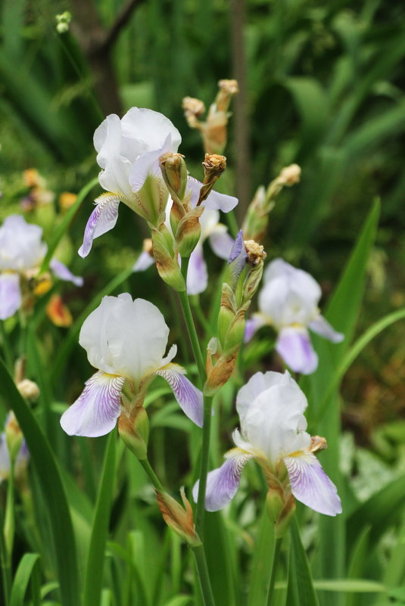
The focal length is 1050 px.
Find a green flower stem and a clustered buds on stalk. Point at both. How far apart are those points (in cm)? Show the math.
Green flower stem: pixel (206, 405), depth ≈ 80.8 cm
Clustered buds on stalk: pixel (234, 310), depth ≈ 80.3 cm
Difference in the image plane ≈ 7.6 cm
Depth difference = 80.8 − 80.3 = 0.5 cm
Straight-line distance = √(difference in the image plane² + depth difference²) = √(7.6² + 0.5²) = 7.6 cm
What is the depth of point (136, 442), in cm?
80.6
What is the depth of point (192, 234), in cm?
79.2
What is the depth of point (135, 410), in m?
0.82
